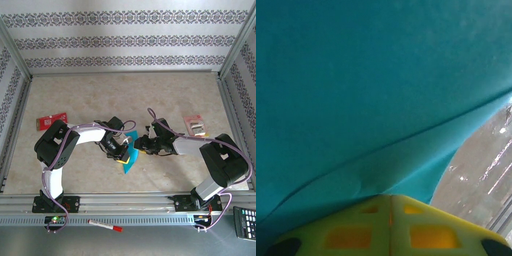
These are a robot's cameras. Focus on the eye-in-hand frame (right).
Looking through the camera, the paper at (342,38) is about 5.7 cm away.
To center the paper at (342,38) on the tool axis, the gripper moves 1.0 cm left and 5.9 cm up.
